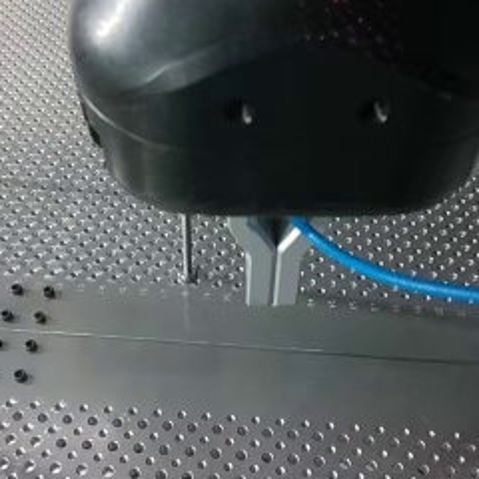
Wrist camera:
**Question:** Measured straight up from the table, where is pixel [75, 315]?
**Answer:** About 0.0 centimetres.

